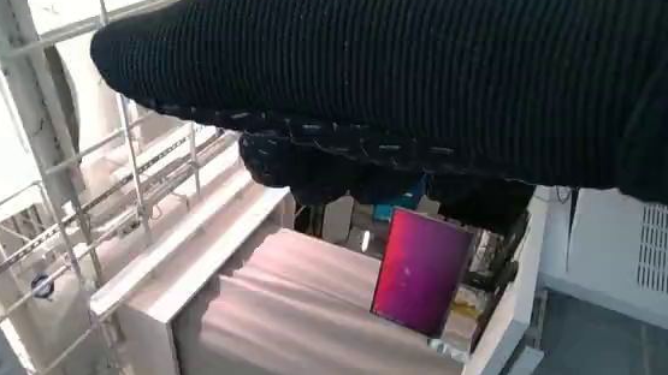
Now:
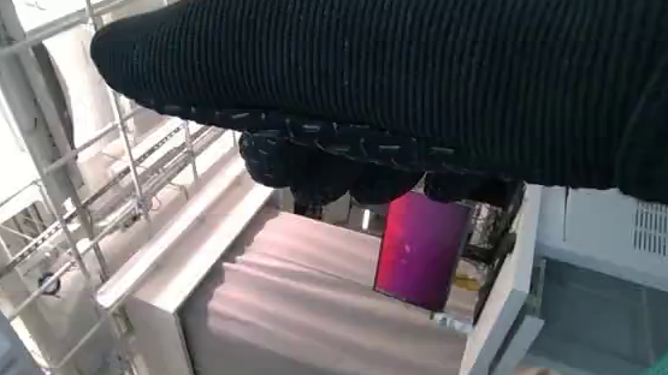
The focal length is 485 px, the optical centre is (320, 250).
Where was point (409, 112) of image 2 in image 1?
on the gripper
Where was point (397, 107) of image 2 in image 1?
on the gripper
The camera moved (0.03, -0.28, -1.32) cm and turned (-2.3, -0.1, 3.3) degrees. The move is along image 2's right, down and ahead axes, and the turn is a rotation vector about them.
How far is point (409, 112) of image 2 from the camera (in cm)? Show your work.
Same point in image 1: it moves with the camera, so can't triangulate
Depth by eye ≈ 6.7 cm
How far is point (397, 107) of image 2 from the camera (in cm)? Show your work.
Same point in image 1: it moves with the camera, so can't triangulate
Depth by eye ≈ 6.8 cm
